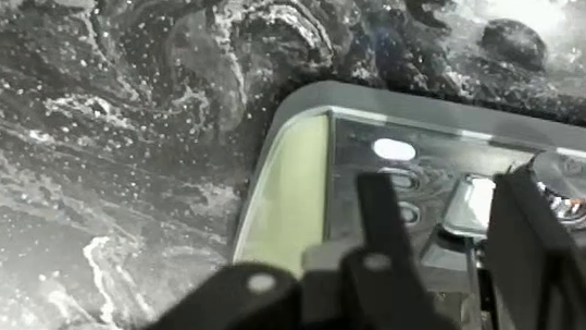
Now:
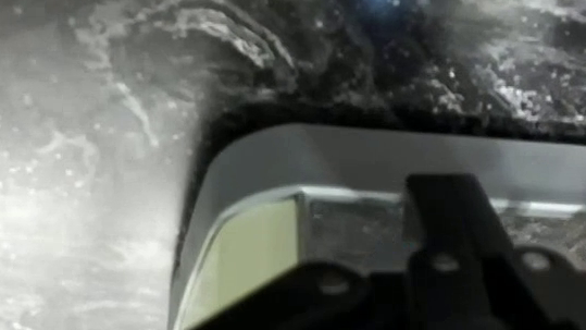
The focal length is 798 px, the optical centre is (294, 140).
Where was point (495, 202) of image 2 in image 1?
[444, 135]
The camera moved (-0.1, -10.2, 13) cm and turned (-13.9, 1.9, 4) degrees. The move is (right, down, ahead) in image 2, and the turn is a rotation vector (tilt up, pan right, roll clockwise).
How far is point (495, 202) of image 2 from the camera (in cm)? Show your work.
Match in image 1: (444, 135)
Lens distortion: small
Without the rotation = (444, 135) rotated by (13.9, -1.9, -4) degrees = (414, -72)
Shift in y = -72 - 202 = -274 px
Pixels from centre = -72 - 140 = -212 px
Depth = (focal length * move down - pixels from centre * move ahead) / shift = (798 * (-10.2) - (-212) * 13) / (-274) = (-8139.6 - (-2756)) / (-274) = -5383.6 / (-274) = 19.6 cm
